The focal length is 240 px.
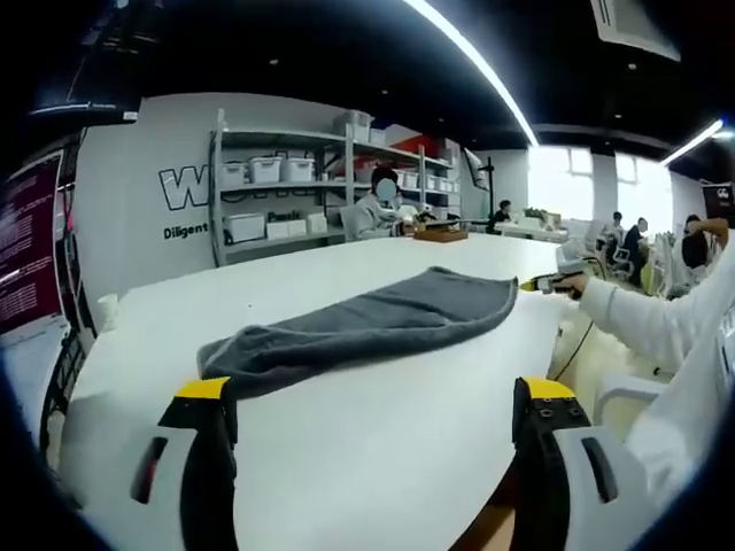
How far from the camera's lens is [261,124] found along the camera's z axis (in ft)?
7.542

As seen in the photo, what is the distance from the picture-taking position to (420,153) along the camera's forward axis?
141.27 inches

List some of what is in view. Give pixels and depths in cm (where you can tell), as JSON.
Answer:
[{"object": "dark grey folded towel", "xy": [368, 321], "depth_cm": 45.8}, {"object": "wooden box", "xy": [441, 233], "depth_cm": 148.3}, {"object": "white table", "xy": [379, 458], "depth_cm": 18.6}, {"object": "white chair", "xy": [626, 385]}]

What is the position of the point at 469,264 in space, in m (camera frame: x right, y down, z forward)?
(0.377, -0.045, 0.902)

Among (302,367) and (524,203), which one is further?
(524,203)

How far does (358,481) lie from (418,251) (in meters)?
1.079

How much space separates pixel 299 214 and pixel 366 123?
149.3cm

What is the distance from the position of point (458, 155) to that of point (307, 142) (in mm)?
4092

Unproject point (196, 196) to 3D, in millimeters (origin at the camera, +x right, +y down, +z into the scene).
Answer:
(-1862, -840, 1988)

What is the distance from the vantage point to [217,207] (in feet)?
5.630

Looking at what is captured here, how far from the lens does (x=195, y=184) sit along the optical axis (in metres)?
1.946

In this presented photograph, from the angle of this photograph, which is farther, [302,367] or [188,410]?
[302,367]

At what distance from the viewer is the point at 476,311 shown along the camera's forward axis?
0.479m

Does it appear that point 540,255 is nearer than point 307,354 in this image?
No

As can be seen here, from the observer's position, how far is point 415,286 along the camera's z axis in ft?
2.097

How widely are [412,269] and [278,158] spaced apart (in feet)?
6.119

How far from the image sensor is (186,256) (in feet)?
6.660

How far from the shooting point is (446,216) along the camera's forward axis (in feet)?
15.205
